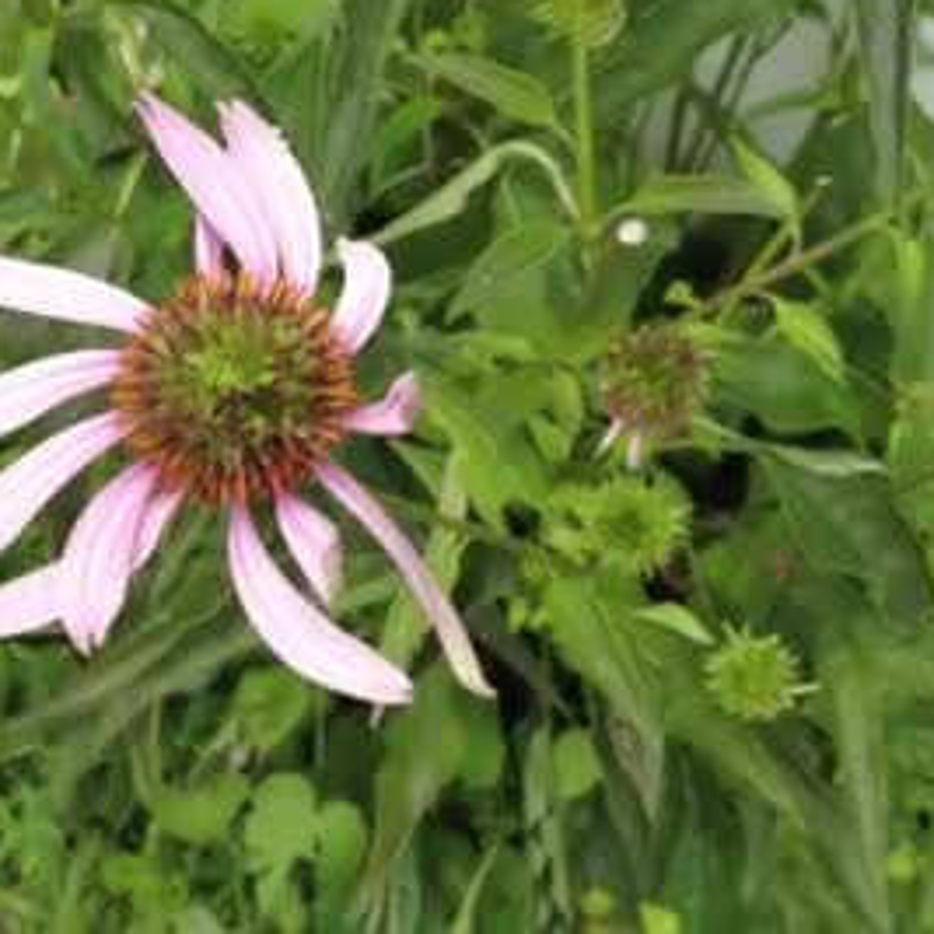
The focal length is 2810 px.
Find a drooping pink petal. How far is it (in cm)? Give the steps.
Location: (411, 575)
Edges: (334, 463), (494, 694)
Size in the image = √((494 − 334)² + (694 − 463)²) = 281 px
Actual size ≈ 4.3 cm
Distance = focal length × actual size / size in the image = 2810 × 4.3 / 281 = 43.0 cm
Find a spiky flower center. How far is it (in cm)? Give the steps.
Location: (236, 390)
Edges: (131, 432), (341, 344)
Size in the image = √((341 − 131)² + (432 − 344)²) = 228 px
Actual size ≈ 3.7 cm
Distance = focal length × actual size / size in the image = 2810 × 3.7 / 228 = 45.6 cm
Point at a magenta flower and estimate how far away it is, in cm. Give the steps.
Location: (194, 421)
Edges: (222, 106), (257, 631)
Size in the image = √((257 − 222)² + (631 − 106)²) = 526 px
Actual size ≈ 8.4 cm
Distance = focal length × actual size / size in the image = 2810 × 8.4 / 526 = 44.9 cm
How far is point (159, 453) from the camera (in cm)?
45.6
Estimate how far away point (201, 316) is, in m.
0.46
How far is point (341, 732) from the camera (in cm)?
63.6
